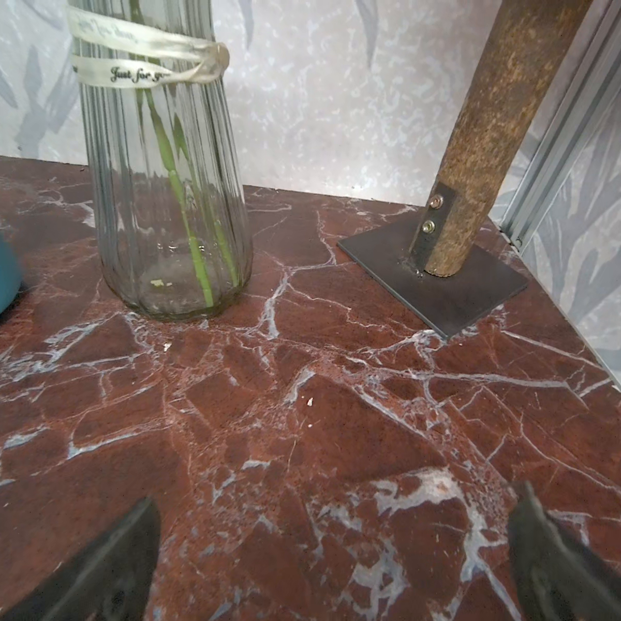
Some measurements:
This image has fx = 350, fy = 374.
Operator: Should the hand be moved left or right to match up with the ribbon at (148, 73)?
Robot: left
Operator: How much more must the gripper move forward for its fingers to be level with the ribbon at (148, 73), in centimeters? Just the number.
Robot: 12.6
